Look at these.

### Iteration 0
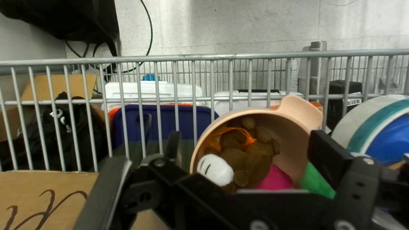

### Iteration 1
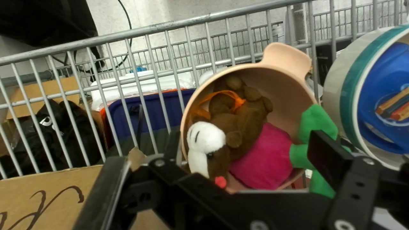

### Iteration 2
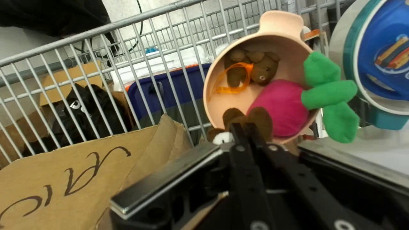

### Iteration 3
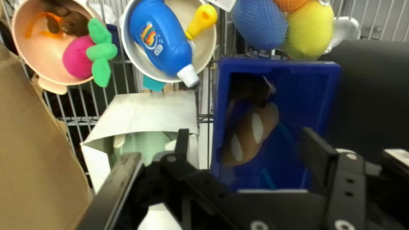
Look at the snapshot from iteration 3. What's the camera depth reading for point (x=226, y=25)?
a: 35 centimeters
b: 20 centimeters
a: 35 centimeters
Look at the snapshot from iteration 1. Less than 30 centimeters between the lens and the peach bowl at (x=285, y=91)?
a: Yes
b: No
a: Yes
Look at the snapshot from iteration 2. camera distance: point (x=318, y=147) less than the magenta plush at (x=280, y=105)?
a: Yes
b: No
a: Yes
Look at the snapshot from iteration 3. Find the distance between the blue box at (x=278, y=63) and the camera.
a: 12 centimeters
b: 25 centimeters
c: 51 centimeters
b: 25 centimeters
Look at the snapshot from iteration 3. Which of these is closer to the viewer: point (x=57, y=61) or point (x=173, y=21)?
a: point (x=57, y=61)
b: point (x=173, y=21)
b: point (x=173, y=21)
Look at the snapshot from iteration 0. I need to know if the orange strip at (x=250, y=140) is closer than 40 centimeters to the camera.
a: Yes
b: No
a: Yes
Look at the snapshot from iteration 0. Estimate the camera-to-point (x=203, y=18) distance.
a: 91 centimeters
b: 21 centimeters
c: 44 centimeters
a: 91 centimeters
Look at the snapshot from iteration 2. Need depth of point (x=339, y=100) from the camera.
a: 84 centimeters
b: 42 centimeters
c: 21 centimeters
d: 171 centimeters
c: 21 centimeters
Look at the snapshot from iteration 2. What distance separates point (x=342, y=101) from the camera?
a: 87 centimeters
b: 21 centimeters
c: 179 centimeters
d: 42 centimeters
b: 21 centimeters
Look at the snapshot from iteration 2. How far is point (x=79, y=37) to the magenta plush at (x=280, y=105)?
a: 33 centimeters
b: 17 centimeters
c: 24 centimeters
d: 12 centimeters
c: 24 centimeters
